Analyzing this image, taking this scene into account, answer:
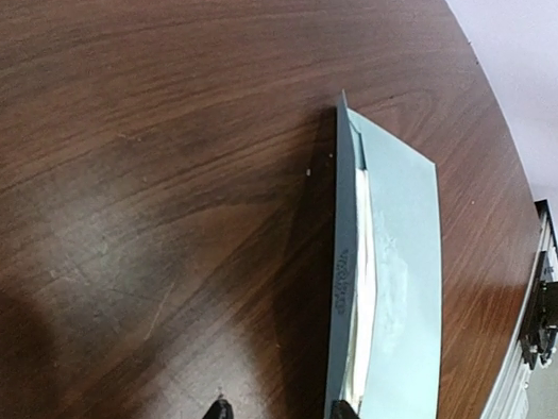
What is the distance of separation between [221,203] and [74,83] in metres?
0.081

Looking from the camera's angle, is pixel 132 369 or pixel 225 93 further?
pixel 225 93

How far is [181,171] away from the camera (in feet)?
0.471

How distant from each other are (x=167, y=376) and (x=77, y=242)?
0.060 meters

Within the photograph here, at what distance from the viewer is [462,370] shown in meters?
0.246

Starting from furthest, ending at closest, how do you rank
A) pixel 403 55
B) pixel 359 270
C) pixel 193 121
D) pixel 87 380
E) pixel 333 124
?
pixel 403 55, pixel 333 124, pixel 359 270, pixel 193 121, pixel 87 380

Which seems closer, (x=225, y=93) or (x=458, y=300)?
(x=225, y=93)

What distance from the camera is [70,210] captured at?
114mm

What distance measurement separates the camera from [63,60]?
121 millimetres

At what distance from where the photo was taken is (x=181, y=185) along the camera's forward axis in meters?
0.142

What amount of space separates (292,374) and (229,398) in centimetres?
3.4

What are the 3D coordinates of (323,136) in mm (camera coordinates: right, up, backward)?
(25, 41, -199)

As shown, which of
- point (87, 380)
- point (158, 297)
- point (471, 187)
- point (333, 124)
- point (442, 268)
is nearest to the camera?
point (87, 380)

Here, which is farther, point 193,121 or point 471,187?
point 471,187

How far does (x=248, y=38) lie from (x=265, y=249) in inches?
4.54

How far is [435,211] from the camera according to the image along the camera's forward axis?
0.258 metres

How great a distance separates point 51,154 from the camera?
11.3cm

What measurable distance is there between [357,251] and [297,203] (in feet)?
0.125

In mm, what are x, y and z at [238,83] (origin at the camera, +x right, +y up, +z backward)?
(-20, 63, -172)

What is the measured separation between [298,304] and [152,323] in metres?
0.070

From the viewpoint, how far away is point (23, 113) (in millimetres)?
108

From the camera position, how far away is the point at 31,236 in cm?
10.3

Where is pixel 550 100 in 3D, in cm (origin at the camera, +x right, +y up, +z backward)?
(43.1, 18.1, -44.2)
